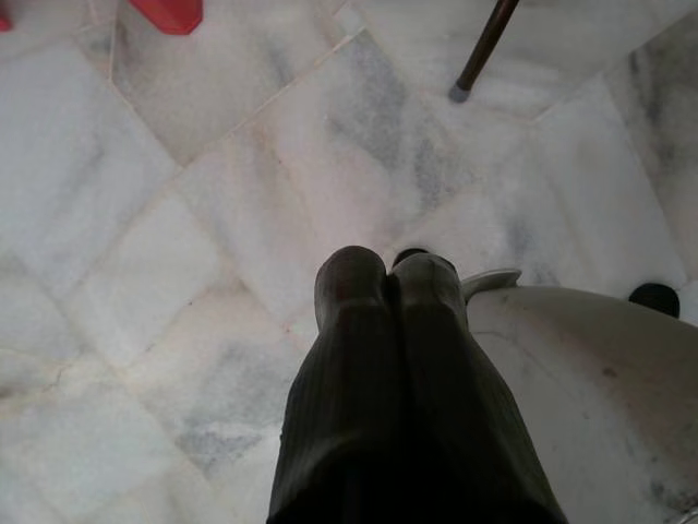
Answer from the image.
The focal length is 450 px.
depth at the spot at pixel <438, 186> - 63.2 centimetres.
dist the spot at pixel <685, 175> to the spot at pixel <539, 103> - 22.7 centimetres.
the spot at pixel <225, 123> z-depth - 65.0 centimetres.
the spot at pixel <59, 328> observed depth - 69.8 centimetres.
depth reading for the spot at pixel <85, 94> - 66.6 centimetres.
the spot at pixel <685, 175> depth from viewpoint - 60.9 centimetres.
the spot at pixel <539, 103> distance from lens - 61.6 centimetres.
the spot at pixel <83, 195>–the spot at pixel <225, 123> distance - 24.9 centimetres.
